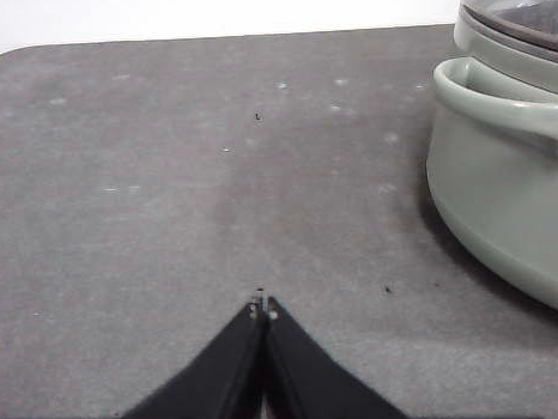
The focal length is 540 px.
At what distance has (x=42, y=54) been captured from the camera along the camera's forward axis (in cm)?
72.6

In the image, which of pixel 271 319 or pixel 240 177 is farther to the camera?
pixel 240 177

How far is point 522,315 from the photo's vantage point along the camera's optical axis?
0.29m

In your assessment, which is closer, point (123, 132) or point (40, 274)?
point (40, 274)

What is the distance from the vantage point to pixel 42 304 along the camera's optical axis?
31.2cm

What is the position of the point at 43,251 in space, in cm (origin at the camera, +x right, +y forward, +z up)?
(-15.5, 35.5, -2.8)

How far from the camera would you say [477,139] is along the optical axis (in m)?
0.27

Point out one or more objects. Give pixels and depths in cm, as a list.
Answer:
- steamer [541,206]: 25.2 cm

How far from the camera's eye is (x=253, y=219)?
1.238 ft

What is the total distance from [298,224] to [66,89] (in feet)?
1.25

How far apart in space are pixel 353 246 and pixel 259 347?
0.801 feet

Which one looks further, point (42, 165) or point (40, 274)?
point (42, 165)

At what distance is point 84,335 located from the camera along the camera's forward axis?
0.955ft

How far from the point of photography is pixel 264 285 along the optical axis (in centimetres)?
32.0

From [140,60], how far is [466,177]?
508 millimetres

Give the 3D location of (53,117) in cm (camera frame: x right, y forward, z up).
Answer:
(-22.8, 54.3, 9.3)

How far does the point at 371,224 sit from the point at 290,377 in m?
0.28

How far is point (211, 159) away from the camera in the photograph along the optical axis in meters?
0.45
